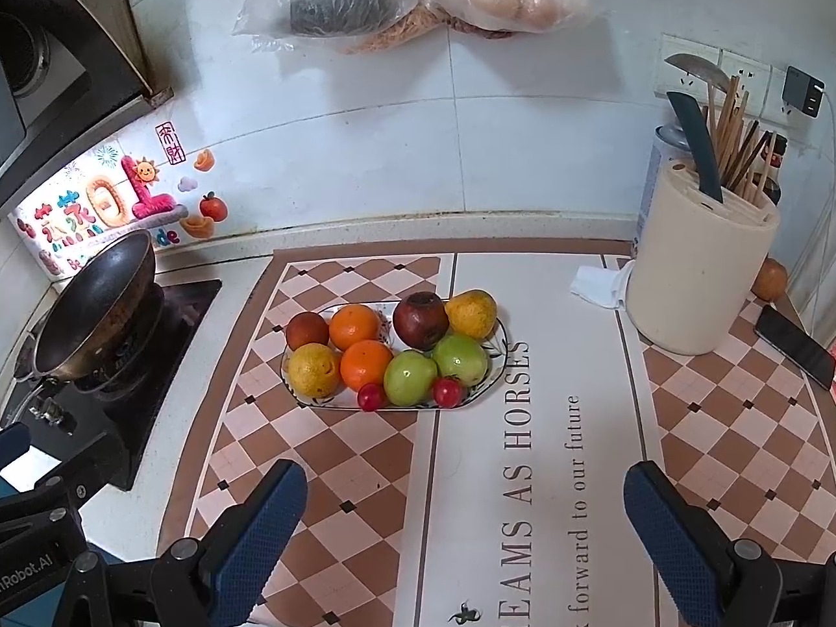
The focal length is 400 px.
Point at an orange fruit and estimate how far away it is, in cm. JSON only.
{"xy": [363, 365], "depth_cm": 41.9}
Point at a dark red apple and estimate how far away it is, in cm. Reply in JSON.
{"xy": [421, 321], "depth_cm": 44.3}
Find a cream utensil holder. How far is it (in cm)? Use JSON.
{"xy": [702, 250], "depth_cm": 34.5}
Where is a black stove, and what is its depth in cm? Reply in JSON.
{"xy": [133, 397], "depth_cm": 47.2}
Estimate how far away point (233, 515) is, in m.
0.081
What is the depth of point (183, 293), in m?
0.618
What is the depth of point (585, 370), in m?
0.459
